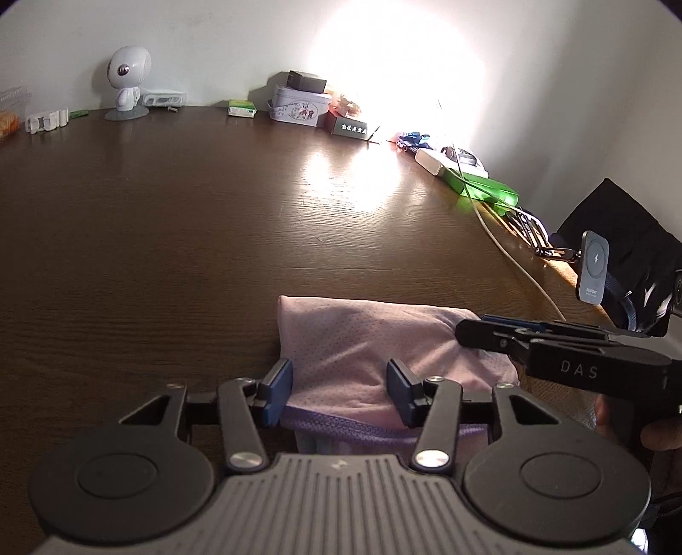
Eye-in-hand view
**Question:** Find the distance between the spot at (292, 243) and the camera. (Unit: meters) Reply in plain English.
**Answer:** Roughly 0.267 m from the viewpoint.

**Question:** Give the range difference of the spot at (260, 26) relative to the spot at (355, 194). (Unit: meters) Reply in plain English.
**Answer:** 0.063 m farther.

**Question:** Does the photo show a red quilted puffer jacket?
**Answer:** No.

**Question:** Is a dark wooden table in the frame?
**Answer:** Yes.

